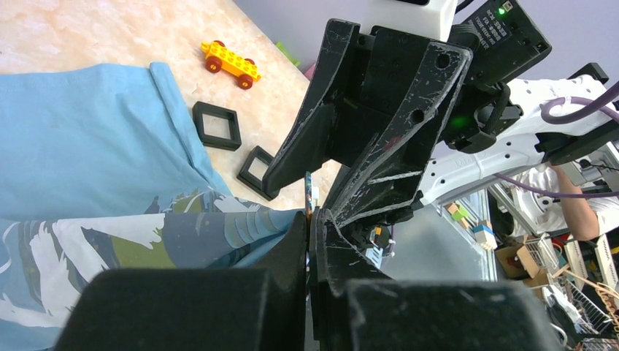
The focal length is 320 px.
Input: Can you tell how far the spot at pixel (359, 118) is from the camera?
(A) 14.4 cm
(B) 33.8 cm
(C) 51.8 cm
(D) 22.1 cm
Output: D
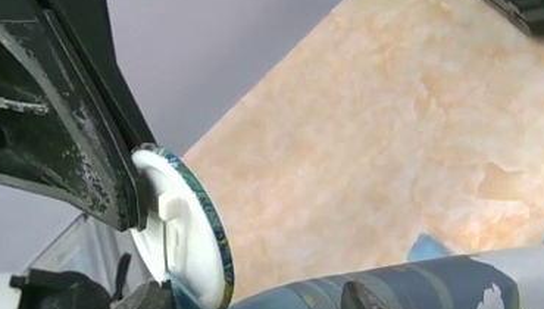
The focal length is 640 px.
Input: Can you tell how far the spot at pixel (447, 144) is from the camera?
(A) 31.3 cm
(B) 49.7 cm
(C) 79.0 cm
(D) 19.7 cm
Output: B
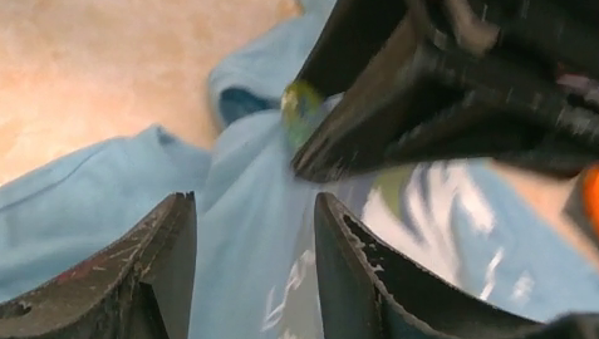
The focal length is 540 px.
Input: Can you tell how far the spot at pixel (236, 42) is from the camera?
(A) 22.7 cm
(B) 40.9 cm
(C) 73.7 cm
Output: B
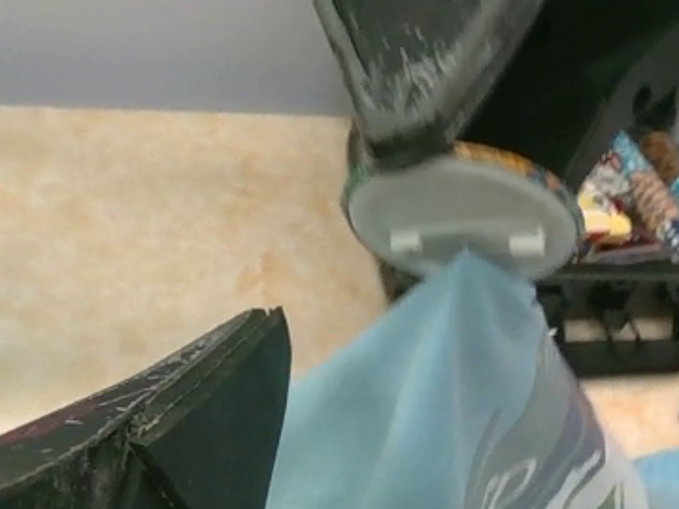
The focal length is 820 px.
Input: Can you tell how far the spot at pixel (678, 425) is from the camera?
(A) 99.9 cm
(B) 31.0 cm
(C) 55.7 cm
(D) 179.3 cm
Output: C
